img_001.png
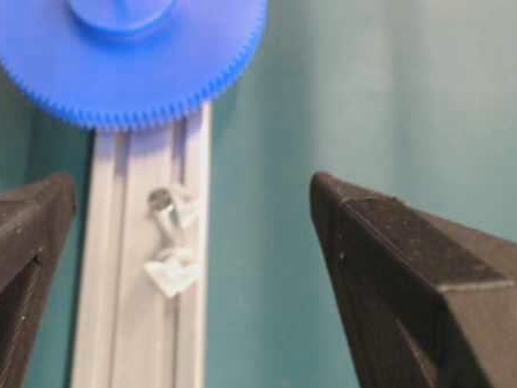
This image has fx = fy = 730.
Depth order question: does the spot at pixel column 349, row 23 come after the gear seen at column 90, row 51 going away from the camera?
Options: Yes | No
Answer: Yes
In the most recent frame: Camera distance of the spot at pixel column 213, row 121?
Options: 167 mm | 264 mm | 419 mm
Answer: 419 mm
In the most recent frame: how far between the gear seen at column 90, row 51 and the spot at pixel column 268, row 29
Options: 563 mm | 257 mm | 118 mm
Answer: 118 mm
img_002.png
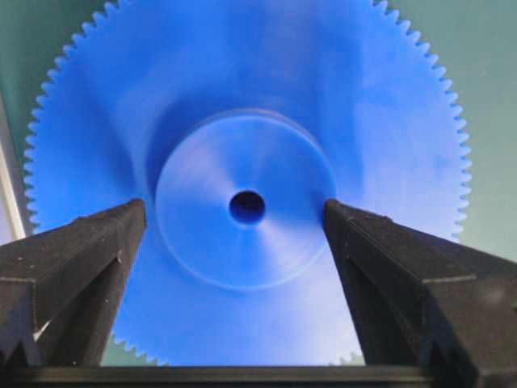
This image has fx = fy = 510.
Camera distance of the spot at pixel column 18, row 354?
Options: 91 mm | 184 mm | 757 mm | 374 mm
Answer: 91 mm
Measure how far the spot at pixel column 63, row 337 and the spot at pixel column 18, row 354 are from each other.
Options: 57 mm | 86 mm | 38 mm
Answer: 38 mm
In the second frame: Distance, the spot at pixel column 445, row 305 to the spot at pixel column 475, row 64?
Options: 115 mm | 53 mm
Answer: 115 mm
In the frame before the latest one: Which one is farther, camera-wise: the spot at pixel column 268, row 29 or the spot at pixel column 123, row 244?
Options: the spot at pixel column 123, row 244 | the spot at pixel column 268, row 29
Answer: the spot at pixel column 268, row 29
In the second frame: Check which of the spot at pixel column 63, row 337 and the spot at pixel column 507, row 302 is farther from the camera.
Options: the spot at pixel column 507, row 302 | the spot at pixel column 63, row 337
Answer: the spot at pixel column 63, row 337
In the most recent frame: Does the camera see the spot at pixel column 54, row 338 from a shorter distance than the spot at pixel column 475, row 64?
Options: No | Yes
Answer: Yes
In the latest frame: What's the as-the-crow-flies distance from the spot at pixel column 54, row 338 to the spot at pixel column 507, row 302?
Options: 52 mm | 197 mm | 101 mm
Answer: 101 mm
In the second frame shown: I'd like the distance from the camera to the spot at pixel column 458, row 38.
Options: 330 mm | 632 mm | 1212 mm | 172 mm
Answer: 172 mm
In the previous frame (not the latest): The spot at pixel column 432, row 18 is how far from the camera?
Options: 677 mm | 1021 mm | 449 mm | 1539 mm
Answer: 449 mm
